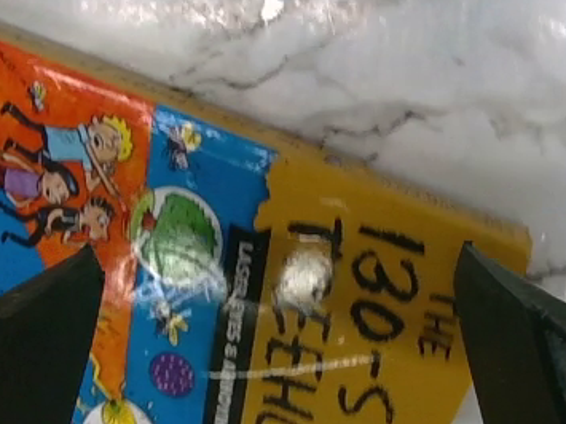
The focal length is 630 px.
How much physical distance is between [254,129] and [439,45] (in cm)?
5.5

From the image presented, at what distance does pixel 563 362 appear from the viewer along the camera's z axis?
0.291 ft

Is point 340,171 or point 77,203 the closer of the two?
point 340,171

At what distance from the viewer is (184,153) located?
0.554 ft

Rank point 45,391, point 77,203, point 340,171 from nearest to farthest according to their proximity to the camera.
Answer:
point 45,391, point 340,171, point 77,203

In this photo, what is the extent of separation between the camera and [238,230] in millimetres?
170

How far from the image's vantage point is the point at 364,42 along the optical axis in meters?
0.169

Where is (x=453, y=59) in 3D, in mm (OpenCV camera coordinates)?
(46, -41, 164)

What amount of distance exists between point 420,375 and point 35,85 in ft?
0.434

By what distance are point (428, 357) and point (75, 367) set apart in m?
0.088

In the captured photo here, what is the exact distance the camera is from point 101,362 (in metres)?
0.192

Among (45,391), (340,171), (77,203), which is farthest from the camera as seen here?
(77,203)

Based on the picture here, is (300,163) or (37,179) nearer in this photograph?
(300,163)

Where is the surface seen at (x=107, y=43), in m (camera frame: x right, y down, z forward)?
(-0.054, -0.052, 0.191)

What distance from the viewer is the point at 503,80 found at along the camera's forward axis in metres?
0.162

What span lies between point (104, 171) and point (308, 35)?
6.9cm

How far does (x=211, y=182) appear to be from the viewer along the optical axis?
0.554 ft

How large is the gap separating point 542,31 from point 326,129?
0.207ft

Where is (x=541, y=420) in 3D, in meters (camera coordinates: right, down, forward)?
(0.040, 0.032, 0.098)

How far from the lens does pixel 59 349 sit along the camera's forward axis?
5.02 inches

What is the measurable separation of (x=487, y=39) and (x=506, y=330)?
0.271 ft

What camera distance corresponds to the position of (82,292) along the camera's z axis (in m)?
0.140
